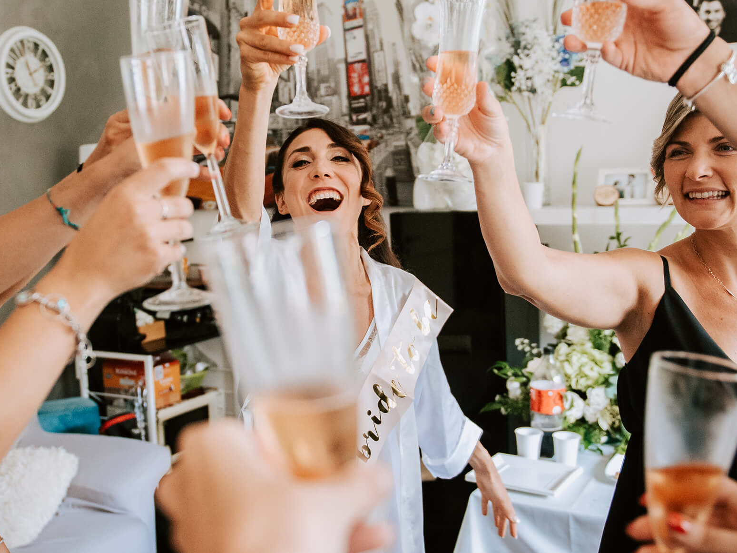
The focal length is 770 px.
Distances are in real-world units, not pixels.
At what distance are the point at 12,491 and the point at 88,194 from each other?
2.15 meters

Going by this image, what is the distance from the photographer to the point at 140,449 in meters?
3.35

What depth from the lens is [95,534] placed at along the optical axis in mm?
2916

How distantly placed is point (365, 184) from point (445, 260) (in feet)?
2.73

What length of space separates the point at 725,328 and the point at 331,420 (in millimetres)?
1345

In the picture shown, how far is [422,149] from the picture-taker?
363 cm

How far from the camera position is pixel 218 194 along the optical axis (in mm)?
1065

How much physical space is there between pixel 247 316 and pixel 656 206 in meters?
2.89

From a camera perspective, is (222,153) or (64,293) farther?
(222,153)

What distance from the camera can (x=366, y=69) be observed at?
3904 mm

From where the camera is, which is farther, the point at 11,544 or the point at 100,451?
the point at 100,451

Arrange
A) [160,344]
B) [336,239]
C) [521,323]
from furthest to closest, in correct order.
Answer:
[160,344]
[521,323]
[336,239]

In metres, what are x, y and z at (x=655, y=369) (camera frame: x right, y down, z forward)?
(0.30, 0.10, 0.84)

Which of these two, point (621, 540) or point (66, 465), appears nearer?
point (621, 540)

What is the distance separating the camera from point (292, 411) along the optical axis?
58 centimetres

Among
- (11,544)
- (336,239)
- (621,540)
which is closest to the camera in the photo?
(336,239)

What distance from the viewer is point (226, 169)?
5.99ft

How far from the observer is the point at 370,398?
2.01 meters

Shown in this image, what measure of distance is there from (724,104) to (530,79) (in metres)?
2.33

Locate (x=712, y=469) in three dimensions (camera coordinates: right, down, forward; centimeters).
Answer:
(34, 19, 82)

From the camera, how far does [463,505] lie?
2.95 meters

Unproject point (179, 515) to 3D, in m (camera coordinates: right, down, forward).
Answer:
(-0.14, 0.18, 0.57)

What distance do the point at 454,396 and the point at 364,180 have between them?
1061 millimetres
